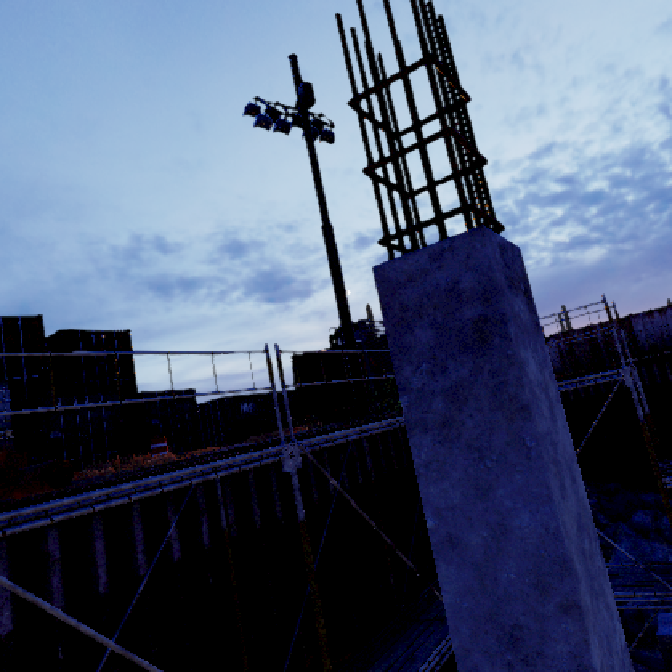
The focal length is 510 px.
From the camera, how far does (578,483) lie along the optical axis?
95.2 inches

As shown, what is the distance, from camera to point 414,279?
2426mm

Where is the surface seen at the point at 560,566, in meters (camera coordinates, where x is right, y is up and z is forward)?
(0.91, -0.93, 2.01)

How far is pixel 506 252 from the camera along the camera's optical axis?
244cm

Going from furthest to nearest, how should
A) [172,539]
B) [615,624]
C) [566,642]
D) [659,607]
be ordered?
[659,607] → [172,539] → [615,624] → [566,642]

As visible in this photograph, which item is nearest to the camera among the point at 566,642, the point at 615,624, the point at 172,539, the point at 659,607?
the point at 566,642

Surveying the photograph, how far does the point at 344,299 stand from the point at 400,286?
12180mm

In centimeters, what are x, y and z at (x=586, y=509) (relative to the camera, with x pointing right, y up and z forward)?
(123, -85, 241)

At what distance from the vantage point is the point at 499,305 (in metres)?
2.18

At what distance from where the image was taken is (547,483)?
2045 millimetres

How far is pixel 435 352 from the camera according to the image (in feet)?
7.73

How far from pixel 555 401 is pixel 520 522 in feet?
2.18

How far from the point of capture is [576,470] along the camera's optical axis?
246cm

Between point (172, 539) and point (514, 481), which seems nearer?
point (514, 481)

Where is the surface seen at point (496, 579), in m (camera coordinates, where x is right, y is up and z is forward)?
(0.70, -1.04, 2.17)

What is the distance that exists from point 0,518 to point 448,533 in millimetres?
3787

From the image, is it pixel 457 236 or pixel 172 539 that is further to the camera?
pixel 172 539

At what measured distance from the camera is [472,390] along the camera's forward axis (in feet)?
7.36

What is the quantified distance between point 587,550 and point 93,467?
560 inches

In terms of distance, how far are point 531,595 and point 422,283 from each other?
1.42 m

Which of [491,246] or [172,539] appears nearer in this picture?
[491,246]

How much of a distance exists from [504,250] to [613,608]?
178 cm

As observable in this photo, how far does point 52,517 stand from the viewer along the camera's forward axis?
4699mm
